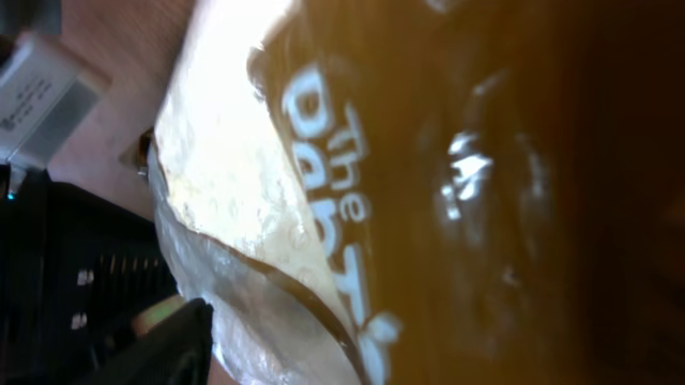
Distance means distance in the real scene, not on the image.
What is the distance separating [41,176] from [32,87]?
5.4 cm

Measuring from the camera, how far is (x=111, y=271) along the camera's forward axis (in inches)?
5.97

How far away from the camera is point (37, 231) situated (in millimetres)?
125

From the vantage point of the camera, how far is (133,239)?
155 millimetres

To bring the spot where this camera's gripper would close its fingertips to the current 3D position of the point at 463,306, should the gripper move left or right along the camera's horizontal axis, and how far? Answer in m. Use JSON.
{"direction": "right", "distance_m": 0.032}

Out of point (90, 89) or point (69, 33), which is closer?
point (90, 89)

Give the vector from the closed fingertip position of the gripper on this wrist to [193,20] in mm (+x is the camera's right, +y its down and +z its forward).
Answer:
(-72, -119, 76)

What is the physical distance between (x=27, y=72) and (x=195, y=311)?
94 millimetres

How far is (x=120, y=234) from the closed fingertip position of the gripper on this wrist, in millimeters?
111

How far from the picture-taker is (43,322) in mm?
134

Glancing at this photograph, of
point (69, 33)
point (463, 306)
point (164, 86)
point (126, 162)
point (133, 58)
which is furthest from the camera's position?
point (69, 33)

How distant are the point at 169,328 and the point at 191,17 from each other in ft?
0.527

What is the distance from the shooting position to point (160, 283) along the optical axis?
0.558 ft

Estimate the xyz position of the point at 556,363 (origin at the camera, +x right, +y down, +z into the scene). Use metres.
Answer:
(0.050, 0.040, 0.079)

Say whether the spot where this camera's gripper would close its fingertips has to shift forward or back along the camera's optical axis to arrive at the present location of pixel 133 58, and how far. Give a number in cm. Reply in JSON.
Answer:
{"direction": "forward", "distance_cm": 14.2}

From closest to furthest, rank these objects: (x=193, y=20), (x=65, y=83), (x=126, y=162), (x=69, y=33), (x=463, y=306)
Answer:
(x=463, y=306)
(x=65, y=83)
(x=193, y=20)
(x=126, y=162)
(x=69, y=33)

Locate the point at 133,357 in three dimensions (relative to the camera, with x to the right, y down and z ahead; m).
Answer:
(-0.037, 0.030, 0.061)

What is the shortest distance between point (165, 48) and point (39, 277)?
5.37 inches

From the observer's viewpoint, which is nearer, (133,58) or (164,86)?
(164,86)

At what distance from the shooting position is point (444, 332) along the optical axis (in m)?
0.092

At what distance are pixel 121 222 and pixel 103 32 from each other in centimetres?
20.1

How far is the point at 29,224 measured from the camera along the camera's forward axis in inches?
4.87

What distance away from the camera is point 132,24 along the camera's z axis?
8.98 inches

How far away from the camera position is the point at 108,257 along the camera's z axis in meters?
0.148

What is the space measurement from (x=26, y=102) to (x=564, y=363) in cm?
16.7

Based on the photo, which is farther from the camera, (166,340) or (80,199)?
(80,199)

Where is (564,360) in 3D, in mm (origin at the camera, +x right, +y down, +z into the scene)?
(51, 39, 78)
